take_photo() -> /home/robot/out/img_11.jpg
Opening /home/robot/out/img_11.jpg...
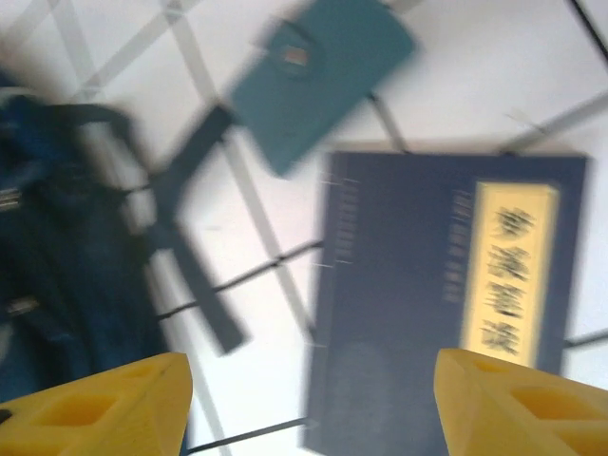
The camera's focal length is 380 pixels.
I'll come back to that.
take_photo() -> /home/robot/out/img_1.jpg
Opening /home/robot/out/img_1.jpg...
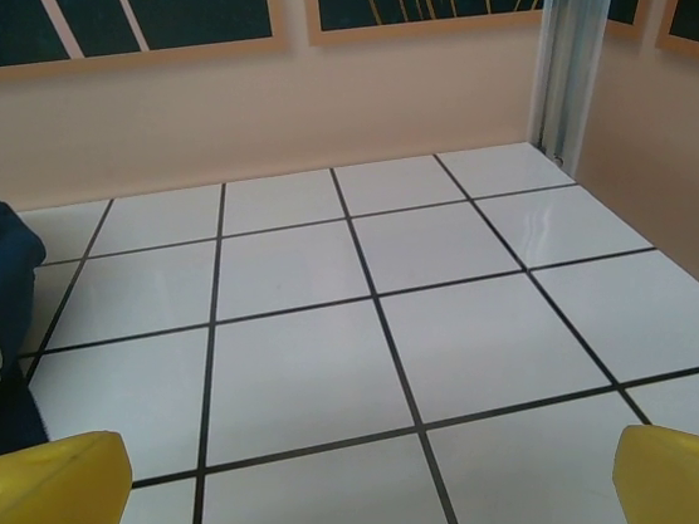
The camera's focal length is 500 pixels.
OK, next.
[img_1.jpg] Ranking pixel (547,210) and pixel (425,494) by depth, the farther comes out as pixel (547,210).
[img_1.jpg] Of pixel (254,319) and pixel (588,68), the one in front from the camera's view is pixel (254,319).
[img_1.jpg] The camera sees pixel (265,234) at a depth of 14.9 in.
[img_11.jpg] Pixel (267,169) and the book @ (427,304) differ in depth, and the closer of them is the book @ (427,304).
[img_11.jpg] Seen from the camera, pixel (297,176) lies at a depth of 9.4 in.
